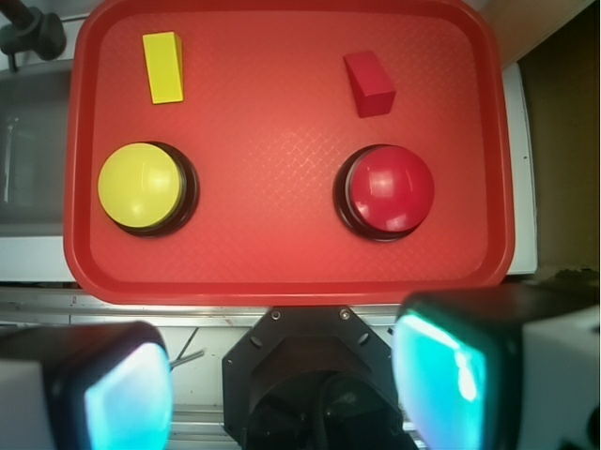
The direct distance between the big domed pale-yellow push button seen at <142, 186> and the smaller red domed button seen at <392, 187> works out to 21.4 centimetres.
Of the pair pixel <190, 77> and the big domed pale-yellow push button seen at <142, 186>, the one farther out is pixel <190, 77>.
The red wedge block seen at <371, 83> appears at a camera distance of 29.0 centimetres.
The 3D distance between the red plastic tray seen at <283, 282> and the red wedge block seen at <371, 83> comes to 20.8 centimetres.
